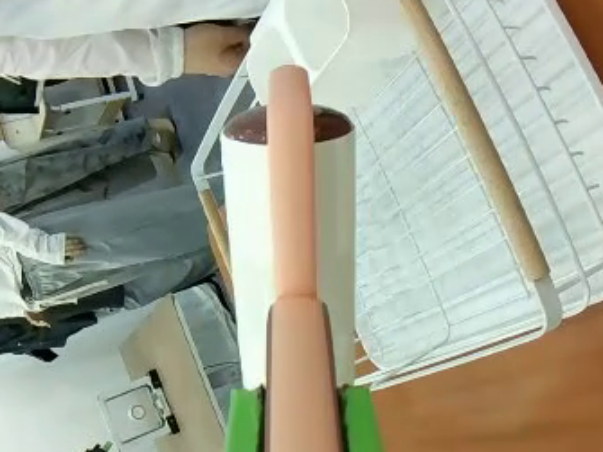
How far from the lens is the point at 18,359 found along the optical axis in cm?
302.7

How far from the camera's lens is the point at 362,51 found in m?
0.452

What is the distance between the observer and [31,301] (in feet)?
6.511

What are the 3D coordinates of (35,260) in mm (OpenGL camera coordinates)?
(-821, -97, -1903)

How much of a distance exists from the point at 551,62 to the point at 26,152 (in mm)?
3431

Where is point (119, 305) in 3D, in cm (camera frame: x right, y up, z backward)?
(-76.1, -32.4, -265.1)

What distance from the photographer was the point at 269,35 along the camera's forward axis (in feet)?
1.719

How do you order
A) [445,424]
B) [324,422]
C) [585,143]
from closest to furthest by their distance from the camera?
[324,422] → [585,143] → [445,424]

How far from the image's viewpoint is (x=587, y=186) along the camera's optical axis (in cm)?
44.6

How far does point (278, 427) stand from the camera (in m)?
0.123

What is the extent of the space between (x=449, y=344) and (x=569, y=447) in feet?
0.547

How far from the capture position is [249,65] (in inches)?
22.63

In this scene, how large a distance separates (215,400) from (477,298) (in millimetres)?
1482

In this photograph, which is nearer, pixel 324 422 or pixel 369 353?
pixel 324 422

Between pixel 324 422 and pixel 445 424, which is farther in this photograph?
pixel 445 424

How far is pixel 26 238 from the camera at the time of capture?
6.172 ft

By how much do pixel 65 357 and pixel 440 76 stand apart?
10.209ft
